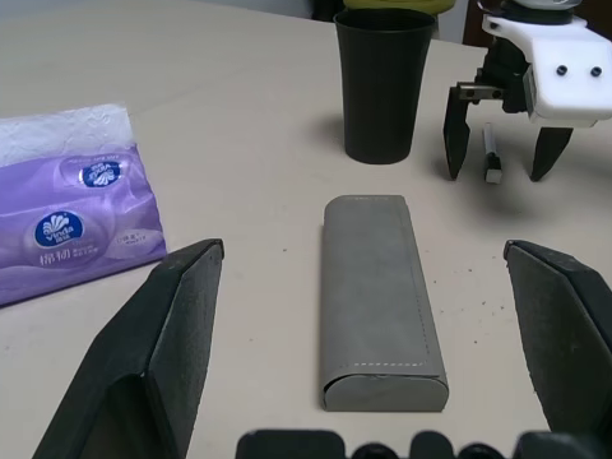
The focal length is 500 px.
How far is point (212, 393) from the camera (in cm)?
24.8
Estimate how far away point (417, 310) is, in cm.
25.7
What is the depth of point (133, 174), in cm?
30.3
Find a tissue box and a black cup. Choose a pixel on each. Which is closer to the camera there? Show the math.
Tissue box: at (27, 228), depth ≈ 27.8 cm
Black cup: at (384, 41), depth ≈ 36.9 cm
Depths: 27.8 < 36.9
Closer to the camera: tissue box
